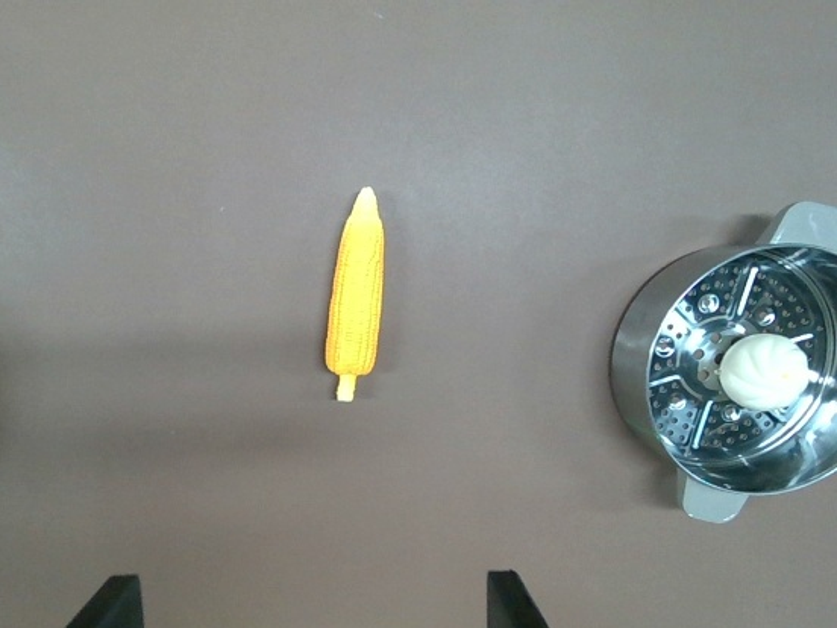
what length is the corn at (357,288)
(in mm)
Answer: 211mm
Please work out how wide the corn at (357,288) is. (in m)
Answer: 0.05m
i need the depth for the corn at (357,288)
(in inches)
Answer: 22in
